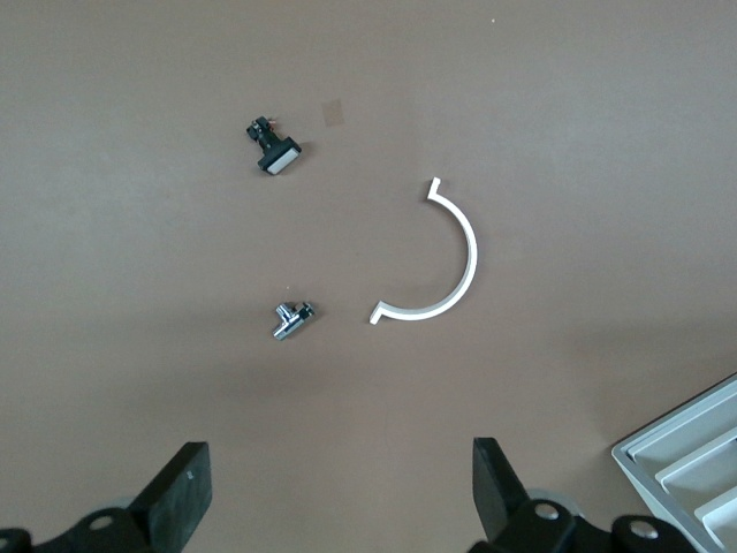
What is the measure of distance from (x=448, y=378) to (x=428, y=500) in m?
0.178

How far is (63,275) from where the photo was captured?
586 mm

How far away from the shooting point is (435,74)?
525 mm

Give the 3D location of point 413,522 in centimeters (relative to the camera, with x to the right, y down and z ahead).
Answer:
(5.8, 33.4, 61.6)

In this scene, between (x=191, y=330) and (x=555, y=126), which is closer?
(x=555, y=126)

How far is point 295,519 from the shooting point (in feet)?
2.044

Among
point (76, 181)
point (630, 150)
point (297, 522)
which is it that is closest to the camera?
point (630, 150)

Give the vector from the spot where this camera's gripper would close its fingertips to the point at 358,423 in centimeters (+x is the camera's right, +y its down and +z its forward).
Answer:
(-0.8, 12.7, 43.3)

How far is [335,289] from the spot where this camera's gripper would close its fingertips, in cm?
41.2

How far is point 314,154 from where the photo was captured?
547 mm

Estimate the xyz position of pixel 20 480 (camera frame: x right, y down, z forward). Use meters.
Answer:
(-0.502, 0.284, 0.632)

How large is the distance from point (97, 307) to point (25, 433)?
218 mm

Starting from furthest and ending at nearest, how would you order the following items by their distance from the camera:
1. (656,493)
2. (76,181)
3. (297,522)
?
(297,522)
(76,181)
(656,493)

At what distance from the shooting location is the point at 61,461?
626 mm

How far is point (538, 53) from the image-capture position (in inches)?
20.32

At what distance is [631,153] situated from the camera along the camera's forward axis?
1.731 ft

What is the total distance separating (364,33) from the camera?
1.713 ft

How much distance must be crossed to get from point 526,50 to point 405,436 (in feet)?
1.647

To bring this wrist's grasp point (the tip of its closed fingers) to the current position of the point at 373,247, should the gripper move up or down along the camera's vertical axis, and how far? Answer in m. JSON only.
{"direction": "up", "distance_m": 0.105}

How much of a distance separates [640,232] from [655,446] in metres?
0.270

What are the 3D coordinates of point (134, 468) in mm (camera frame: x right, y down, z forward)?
(-335, 263, 622)

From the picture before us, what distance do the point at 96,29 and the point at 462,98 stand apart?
45.0 cm

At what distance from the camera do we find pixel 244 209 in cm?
56.1

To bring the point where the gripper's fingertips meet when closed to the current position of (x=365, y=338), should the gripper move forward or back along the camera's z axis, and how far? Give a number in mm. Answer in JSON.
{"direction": "forward", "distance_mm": 415}

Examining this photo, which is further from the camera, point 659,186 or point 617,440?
point 617,440

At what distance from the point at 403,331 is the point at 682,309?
349 mm
